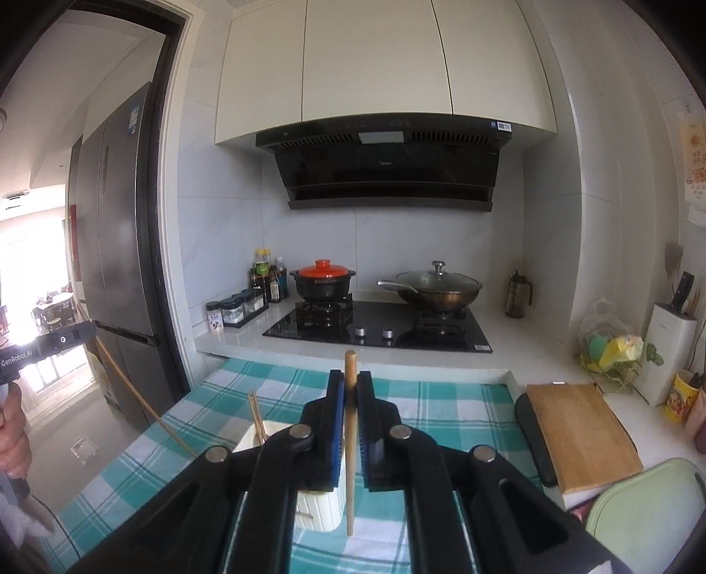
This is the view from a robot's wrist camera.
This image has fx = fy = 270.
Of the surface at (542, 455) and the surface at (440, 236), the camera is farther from the surface at (440, 236).
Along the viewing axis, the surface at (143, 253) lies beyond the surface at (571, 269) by 0.106 m.
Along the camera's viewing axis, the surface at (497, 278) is 1.112 m out.
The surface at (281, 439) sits 0.071 m from the camera.
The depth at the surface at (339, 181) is 1.028 m.
